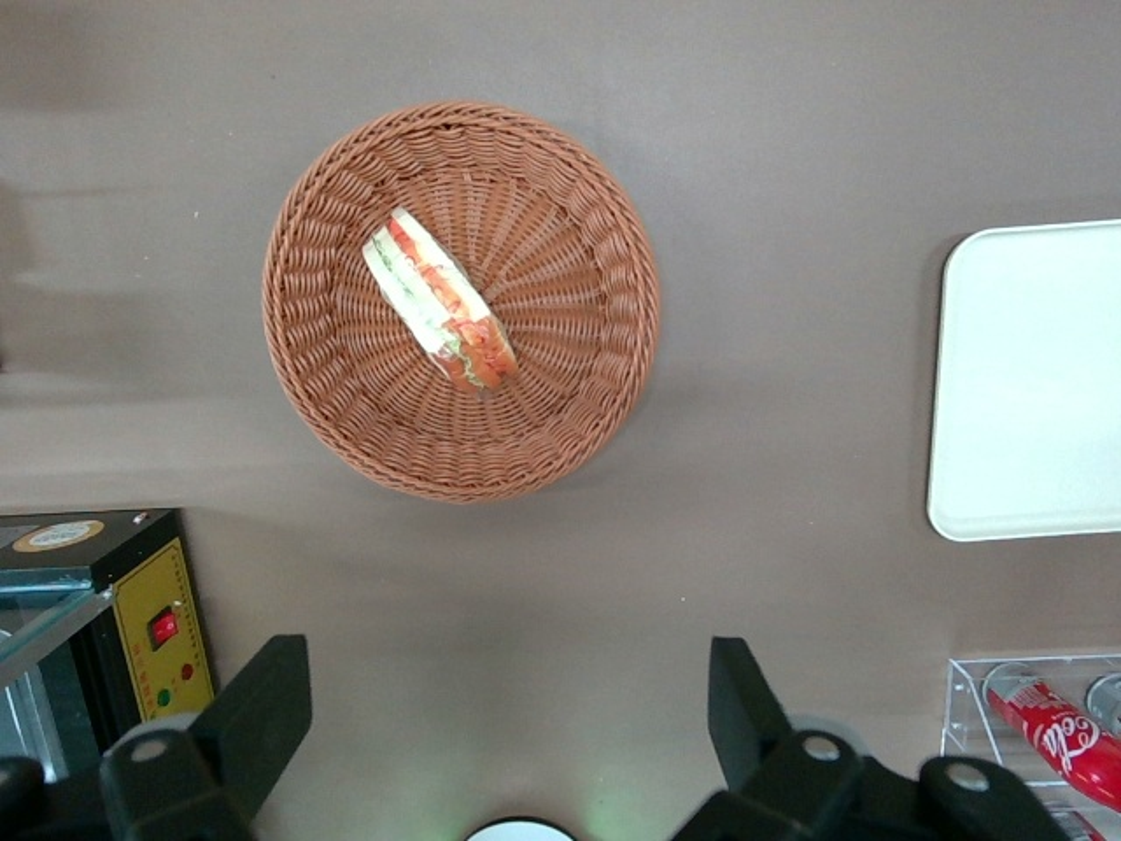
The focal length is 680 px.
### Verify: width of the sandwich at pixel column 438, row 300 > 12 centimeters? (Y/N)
N

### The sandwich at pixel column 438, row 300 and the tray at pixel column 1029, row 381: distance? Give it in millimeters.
487 millimeters or so.

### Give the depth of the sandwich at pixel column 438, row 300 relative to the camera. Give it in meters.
Around 0.453 meters.

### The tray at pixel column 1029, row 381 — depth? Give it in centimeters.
Around 56.5 centimeters.

